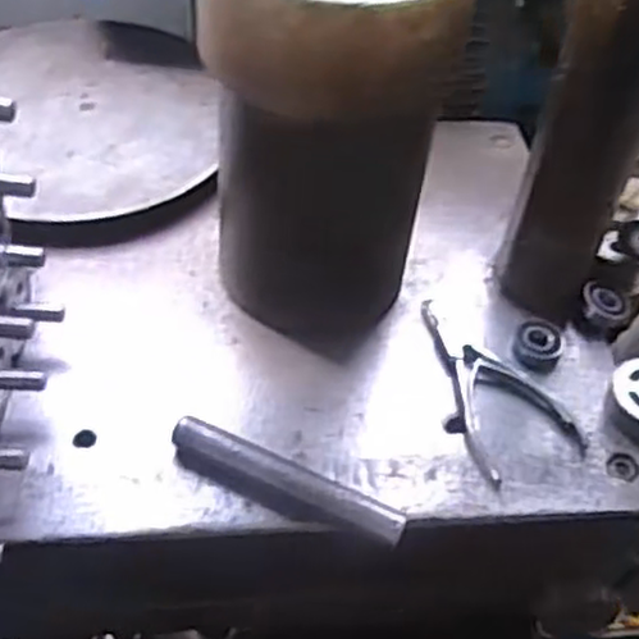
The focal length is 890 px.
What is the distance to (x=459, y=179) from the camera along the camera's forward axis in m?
0.721

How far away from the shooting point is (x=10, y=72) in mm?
742

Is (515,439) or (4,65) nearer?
(515,439)

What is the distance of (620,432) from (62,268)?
38.7cm

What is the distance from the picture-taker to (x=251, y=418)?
1.837ft

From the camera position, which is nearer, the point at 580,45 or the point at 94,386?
the point at 580,45

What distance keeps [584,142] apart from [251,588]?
0.527m

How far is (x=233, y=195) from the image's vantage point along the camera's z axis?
1.852 ft

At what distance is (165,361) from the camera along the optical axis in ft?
1.931

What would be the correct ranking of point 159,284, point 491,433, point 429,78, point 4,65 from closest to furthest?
point 429,78 → point 491,433 → point 159,284 → point 4,65

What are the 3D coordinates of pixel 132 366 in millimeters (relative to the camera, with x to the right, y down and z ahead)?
(-121, 30, 582)

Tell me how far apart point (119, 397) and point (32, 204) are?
0.164m

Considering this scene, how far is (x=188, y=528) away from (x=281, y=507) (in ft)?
0.175

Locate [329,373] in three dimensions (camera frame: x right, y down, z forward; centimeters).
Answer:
(0.7, 3.5, 58.4)

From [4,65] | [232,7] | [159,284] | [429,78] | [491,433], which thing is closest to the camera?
[232,7]

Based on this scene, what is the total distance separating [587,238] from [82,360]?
344mm

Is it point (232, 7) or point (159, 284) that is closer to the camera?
point (232, 7)

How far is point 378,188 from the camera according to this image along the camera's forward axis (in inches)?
19.82

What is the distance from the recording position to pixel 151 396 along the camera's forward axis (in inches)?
22.43

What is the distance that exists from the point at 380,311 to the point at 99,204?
21.7 cm

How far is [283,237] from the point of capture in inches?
21.57

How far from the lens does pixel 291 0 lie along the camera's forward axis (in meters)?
0.407

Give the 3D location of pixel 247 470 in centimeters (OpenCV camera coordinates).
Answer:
(-4.1, 8.6, 52.0)
